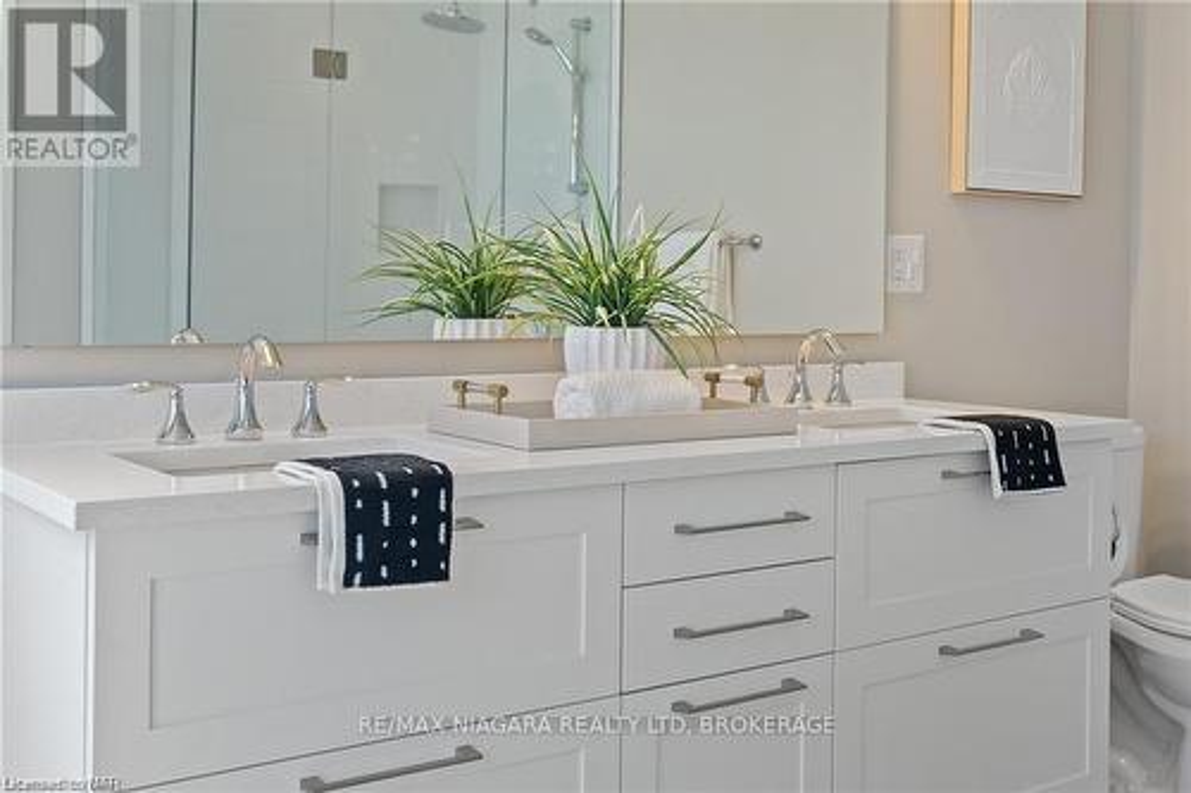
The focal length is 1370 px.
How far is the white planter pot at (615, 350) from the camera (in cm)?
219.9
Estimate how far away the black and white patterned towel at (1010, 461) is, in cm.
218.0
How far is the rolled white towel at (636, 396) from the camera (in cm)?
203.3
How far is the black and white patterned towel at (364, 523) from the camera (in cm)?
153.5
